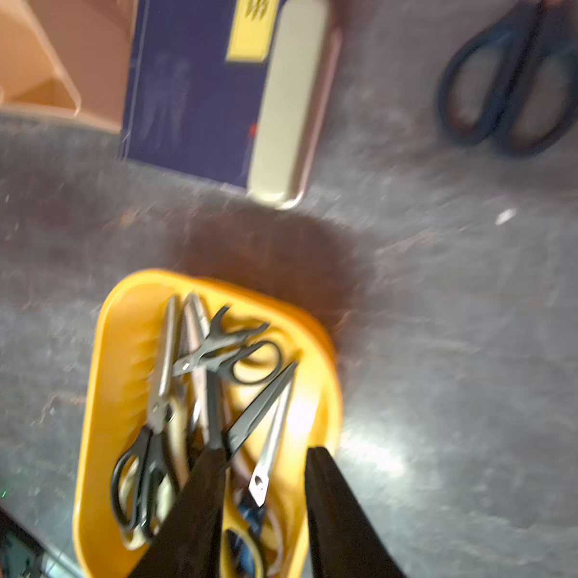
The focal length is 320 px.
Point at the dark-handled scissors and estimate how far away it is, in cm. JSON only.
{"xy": [533, 34], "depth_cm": 16.7}
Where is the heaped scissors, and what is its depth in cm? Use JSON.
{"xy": [148, 450], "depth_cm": 25.8}
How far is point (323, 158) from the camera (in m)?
0.220
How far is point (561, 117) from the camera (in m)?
0.170
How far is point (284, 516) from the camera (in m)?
0.252
